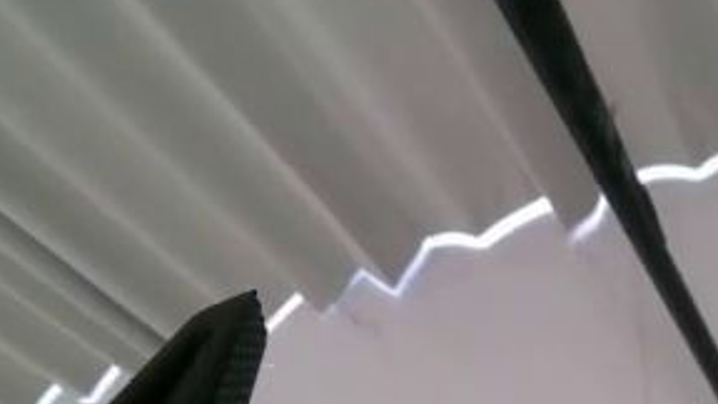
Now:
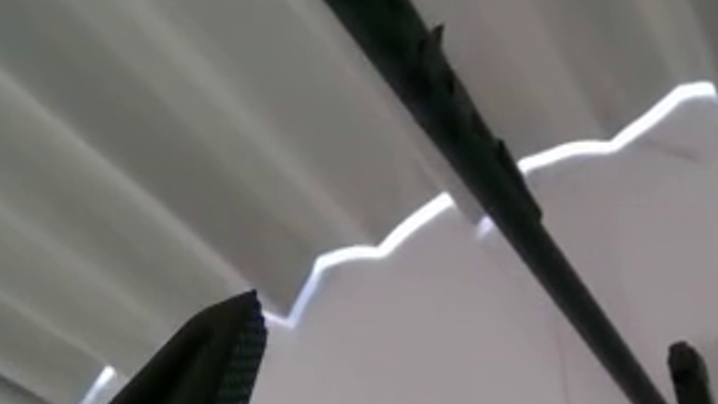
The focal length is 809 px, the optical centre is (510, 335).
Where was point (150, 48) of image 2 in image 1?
[313, 56]
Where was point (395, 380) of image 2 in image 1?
[492, 358]
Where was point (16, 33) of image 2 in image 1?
[206, 37]
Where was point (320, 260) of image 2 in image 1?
[427, 241]
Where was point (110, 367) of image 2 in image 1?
hidden
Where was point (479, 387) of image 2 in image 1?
[569, 371]
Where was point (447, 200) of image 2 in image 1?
[546, 205]
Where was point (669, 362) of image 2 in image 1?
out of view
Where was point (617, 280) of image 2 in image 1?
[697, 289]
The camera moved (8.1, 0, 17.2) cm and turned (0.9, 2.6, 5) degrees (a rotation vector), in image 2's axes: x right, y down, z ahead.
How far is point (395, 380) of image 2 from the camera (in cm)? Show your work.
In image 1: (492, 358)
Lens distortion: small
With the camera's turn undone = (492, 358) rotated by (-0.9, -2.6, -5) degrees = (458, 374)
Shift in x = 458 - 395 = 63 px
Pixels from centre = 458 - 510 = -52 px
Depth = (focal length · move right - pixels from centre · move ahead) / shift = (809 · 8.1 - (-52) · 17.2) / 63 = (6552.9 - (-894.4)) / 63 = 7447.3 / 63 = 118.2 cm
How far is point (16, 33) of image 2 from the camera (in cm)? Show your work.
In image 1: (206, 37)
Lens distortion: too large to triangulate
Estimated depth ≈ 100.1 cm
